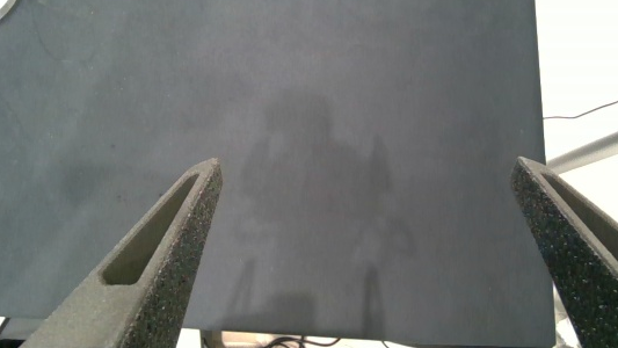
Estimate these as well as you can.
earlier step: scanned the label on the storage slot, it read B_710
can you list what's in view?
dark flat tabletop, two gripper fingers, some cables
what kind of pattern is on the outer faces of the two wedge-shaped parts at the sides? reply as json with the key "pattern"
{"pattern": "speckled"}
Could you estimate how far the table @ (303, 82) is from the camera? I need it in centimeters. Reply in plain English.
Somewhere near 36.8 cm.
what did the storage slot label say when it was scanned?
B_710
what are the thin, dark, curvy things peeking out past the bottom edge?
cables
closer to camera: the spot at pixel (411, 99) or the spot at pixel (102, 186)? Reply in plain English.
That's the spot at pixel (102, 186).
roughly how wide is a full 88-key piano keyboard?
it's about 1.2 meters wide, or around 4 feet.
